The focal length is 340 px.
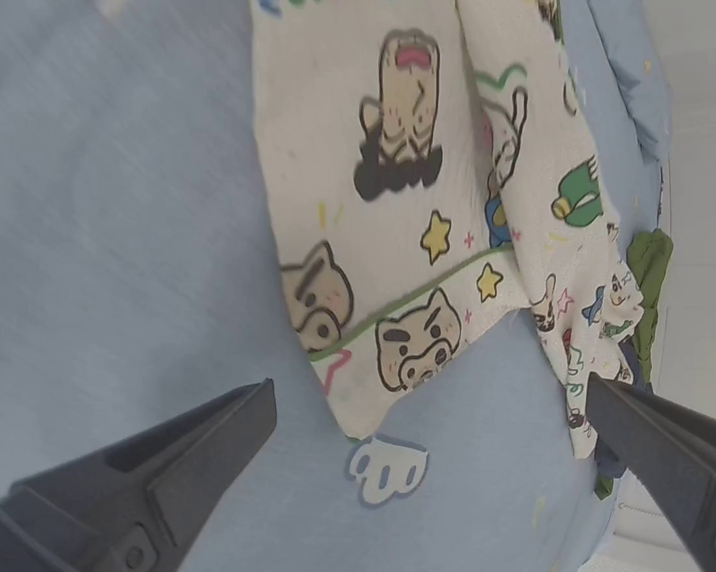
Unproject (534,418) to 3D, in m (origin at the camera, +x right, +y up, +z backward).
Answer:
(0.138, -0.114, -0.251)

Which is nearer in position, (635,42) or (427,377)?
(427,377)

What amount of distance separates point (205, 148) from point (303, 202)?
3.5cm

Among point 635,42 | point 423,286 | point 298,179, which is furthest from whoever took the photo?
point 635,42

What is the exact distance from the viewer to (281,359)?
11.9cm

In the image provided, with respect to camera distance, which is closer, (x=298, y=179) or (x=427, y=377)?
(x=298, y=179)

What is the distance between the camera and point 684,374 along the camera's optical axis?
60.0 centimetres

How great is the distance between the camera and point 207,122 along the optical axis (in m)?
0.09

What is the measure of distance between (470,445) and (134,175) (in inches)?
8.28

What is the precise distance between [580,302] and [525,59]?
178mm

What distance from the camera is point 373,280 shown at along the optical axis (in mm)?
133

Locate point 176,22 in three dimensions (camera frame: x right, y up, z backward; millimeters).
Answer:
(-61, 76, -81)

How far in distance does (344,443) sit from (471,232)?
0.377 feet

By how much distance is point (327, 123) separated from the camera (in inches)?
3.97

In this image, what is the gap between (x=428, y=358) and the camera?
0.516 feet

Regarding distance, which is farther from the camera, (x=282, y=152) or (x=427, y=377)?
(x=427, y=377)

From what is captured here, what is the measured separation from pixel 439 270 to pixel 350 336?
0.06m

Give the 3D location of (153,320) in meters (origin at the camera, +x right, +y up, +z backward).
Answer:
(-0.058, -0.011, -0.094)

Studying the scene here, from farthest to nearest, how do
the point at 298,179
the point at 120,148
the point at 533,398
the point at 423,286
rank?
the point at 533,398 → the point at 423,286 → the point at 298,179 → the point at 120,148

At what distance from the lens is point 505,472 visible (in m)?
0.23

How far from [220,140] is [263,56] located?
29mm

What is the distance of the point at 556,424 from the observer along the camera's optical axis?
285 millimetres

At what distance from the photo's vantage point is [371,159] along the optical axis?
114mm
